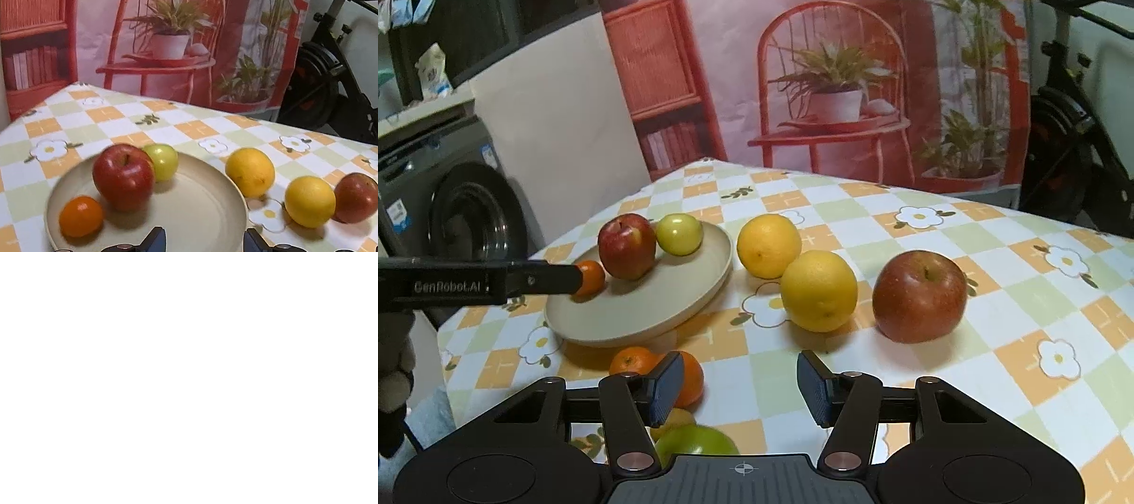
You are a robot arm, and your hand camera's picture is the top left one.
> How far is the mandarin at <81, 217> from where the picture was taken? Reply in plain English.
The distance between the lens and the mandarin at <81, 217> is 22.7 centimeters.
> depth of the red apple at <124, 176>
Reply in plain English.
The camera sees the red apple at <124, 176> at a depth of 24.7 centimeters.
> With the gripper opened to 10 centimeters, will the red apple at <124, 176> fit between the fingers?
Yes
